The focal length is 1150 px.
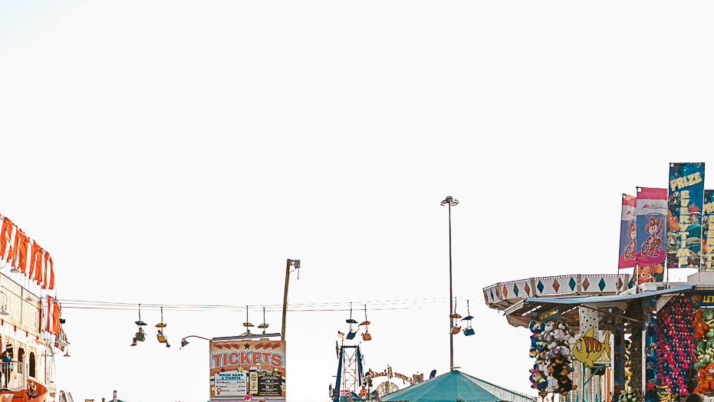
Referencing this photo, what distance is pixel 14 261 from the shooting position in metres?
38.4

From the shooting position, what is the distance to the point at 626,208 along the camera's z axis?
2046cm

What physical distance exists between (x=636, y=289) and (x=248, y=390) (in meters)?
8.29

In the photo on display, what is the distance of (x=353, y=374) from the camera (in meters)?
57.8

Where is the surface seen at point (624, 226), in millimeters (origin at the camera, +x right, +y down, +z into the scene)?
(4660, 471, 20482)

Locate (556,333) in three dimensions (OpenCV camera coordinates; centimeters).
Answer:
(388, 260, 2260)

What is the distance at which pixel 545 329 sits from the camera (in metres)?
22.7

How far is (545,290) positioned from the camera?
69.1 ft

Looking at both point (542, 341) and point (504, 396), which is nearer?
point (542, 341)

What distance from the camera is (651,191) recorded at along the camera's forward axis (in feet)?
66.9

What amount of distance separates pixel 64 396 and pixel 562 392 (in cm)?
3727

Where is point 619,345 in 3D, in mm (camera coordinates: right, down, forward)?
(4996, 2781, 22197)

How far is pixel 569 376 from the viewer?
2254 centimetres

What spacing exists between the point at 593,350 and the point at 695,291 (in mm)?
2437

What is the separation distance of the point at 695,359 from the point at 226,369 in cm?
944

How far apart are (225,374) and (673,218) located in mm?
9583

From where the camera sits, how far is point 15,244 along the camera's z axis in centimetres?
3842

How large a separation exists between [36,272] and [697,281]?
90.8ft

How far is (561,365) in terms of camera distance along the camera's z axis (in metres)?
22.4
